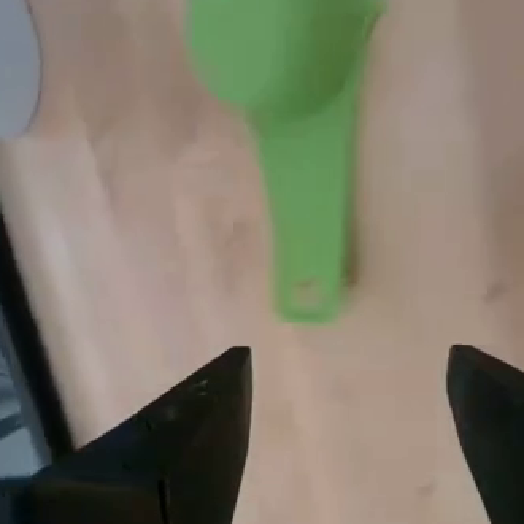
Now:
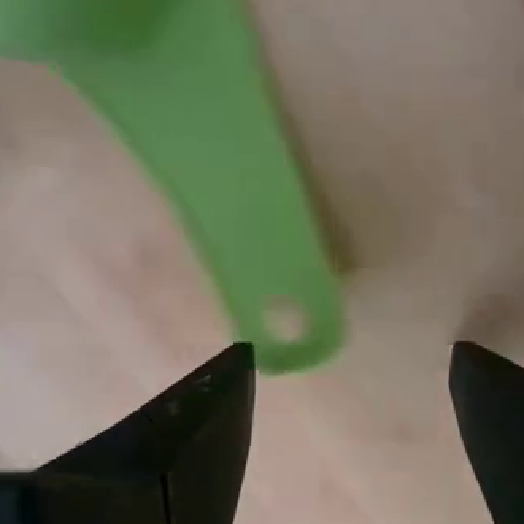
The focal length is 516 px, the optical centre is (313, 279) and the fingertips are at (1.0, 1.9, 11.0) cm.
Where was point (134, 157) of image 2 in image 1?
[258, 172]
